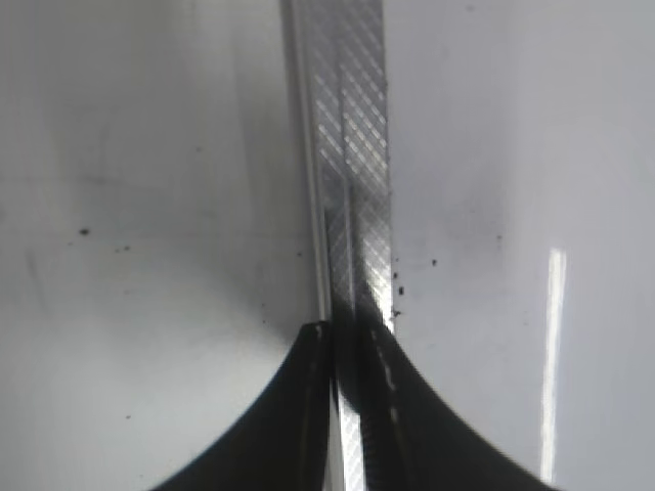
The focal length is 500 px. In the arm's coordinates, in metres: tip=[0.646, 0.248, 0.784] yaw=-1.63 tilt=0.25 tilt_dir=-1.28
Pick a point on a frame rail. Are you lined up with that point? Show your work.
Frame rail: pixel (353, 154)
Going straight down, the gripper lands at: (337, 361)
Error right in the image ≈ 0.004 m
Error up in the image ≈ 0.049 m
Image right, in the arm's axes = (cos(yaw), sin(yaw)) = (cos(-1.63), sin(-1.63)) = (-0.059, -0.998)
Image up, in the arm's axes = (-sin(yaw), cos(yaw)) = (0.998, -0.059)
Move = error right × image right + error up × image up = 0.004 × (-0.059, -0.998) + 0.049 × (0.998, -0.059) = (0.049, -0.007) m
Target = tip + move = (0.646, 0.248) + (0.049, -0.007) = (0.695, 0.241) m
Distance to move = √(0.049² + (-0.007)²) = 0.049 m
Lined up (within 0.02 m)? 0.049 ≥ 0.02, so no
